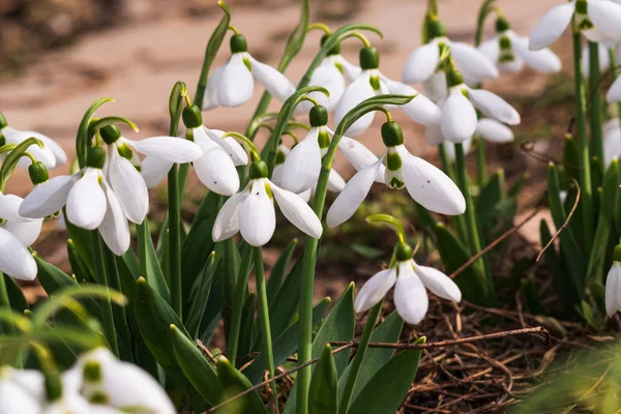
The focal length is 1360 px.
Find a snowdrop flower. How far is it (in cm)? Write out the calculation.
Pixel: (398, 179)
Endpoints: (345, 186), (450, 179)
Size in the image = √((450 - 345)² + (186 - 179)²) = 105 px
True size ≈ 3.1 cm
Distance = focal length × true size / size in the image = 1360 × 3.1 / 105 = 40.2 cm
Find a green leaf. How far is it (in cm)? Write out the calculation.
Pixel: (196, 367)
Endpoints: (170, 326), (218, 403)
Size in the image = √((218 - 170)² + (403 - 326)²) = 91 px
True size ≈ 2.8 cm
Distance = focal length × true size / size in the image = 1360 × 2.8 / 91 = 41.8 cm
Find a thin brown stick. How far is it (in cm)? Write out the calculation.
Pixel: (496, 242)
Endpoints: (448, 276), (544, 206)
Size in the image = √((544 - 448)² + (276 - 206)²) = 119 px
True size ≈ 4.7 cm
Distance = focal length × true size / size in the image = 1360 × 4.7 / 119 = 53.7 cm
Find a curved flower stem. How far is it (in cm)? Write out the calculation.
Pixel: (584, 146)
Endpoints: (575, 34), (590, 249)
Size in the image = √((590 - 575)² + (249 - 34)²) = 216 px
True size ≈ 8.7 cm
Distance = focal length × true size / size in the image = 1360 × 8.7 / 216 = 54.8 cm
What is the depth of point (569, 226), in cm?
55.8
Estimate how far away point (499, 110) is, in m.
0.49
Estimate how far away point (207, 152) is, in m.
0.41
